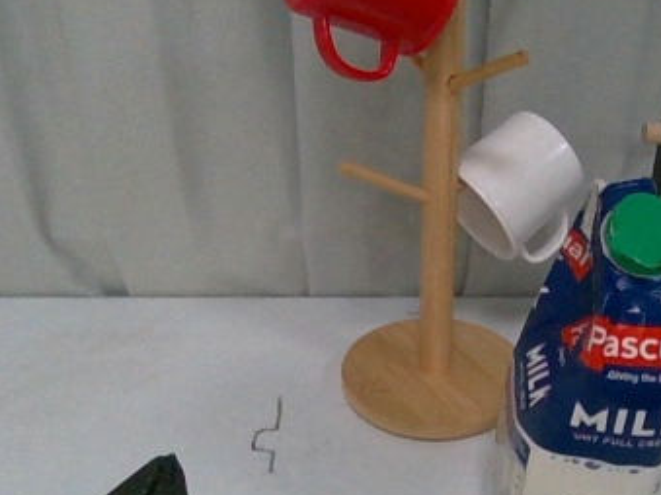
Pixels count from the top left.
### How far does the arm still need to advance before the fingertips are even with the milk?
about 161 millimeters

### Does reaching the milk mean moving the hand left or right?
right

